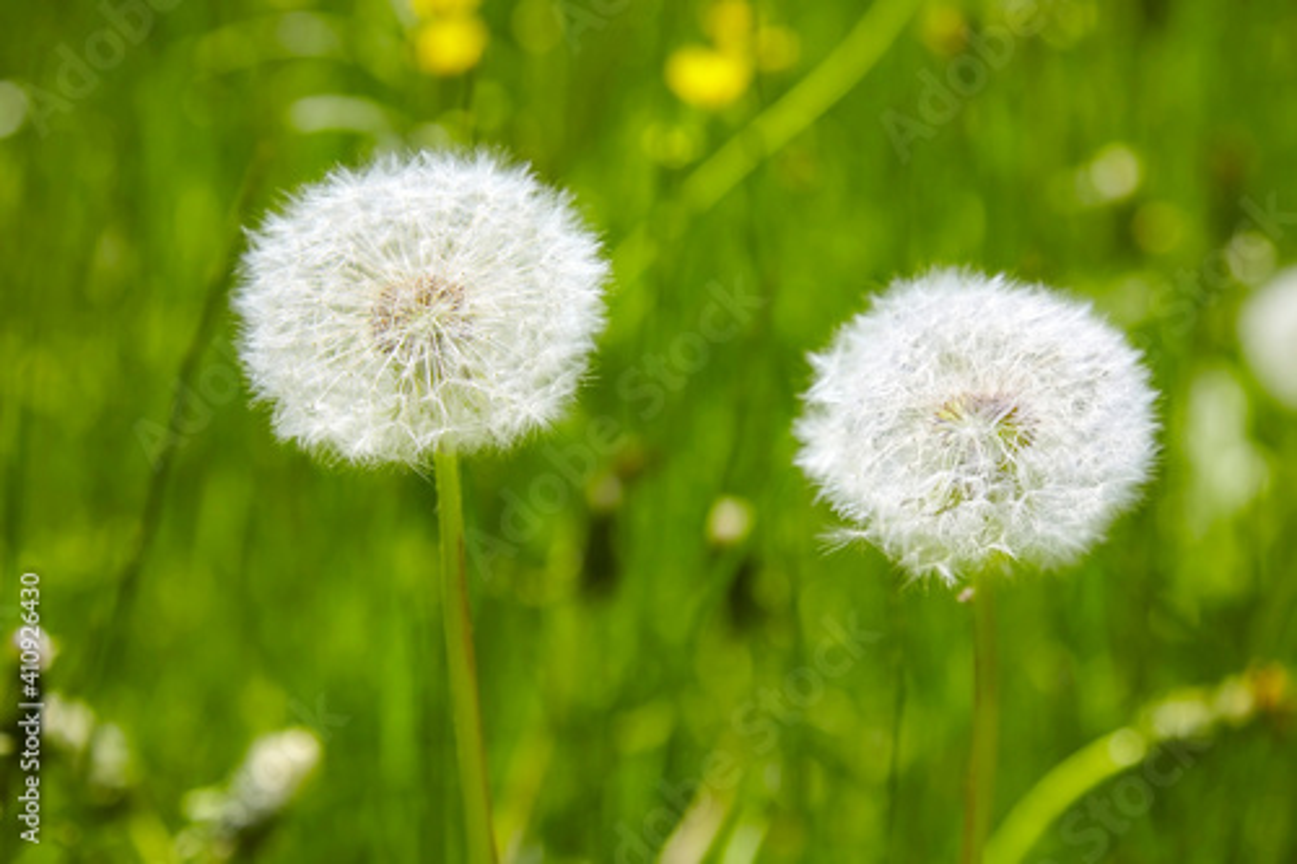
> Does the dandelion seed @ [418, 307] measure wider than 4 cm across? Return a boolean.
True
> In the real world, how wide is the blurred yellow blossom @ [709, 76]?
2.0 cm.
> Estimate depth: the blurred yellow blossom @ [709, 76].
54.1 cm.
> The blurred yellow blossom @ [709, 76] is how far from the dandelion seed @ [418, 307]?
24.8 cm.
